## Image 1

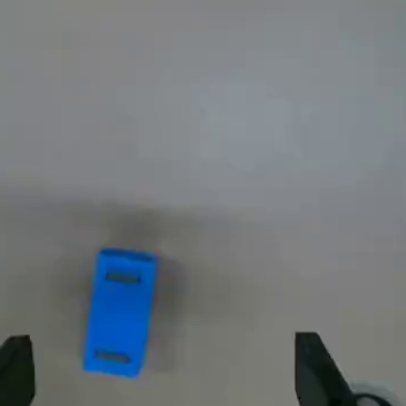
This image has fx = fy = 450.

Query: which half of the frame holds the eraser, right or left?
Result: left
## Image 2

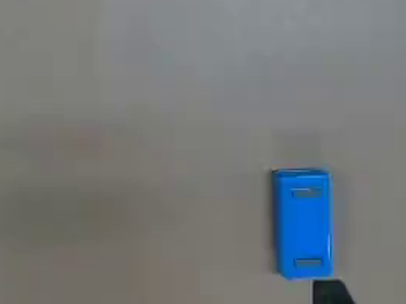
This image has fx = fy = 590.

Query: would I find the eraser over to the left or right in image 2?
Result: right
